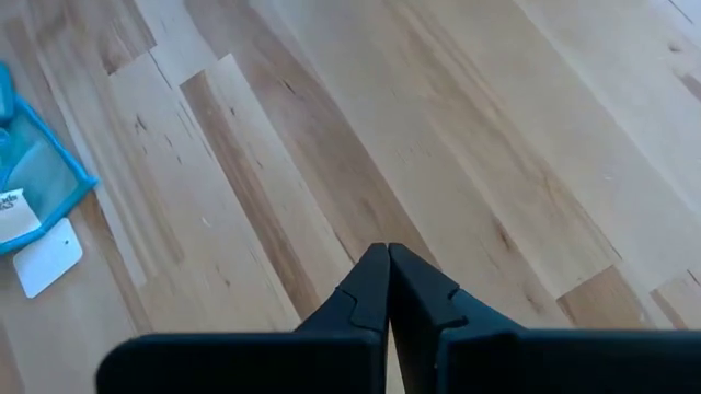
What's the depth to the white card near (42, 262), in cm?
24.1 cm.
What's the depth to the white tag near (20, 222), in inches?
9.6 in.
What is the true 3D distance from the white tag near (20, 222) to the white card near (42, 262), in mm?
32 mm.
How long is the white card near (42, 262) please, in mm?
49 mm.
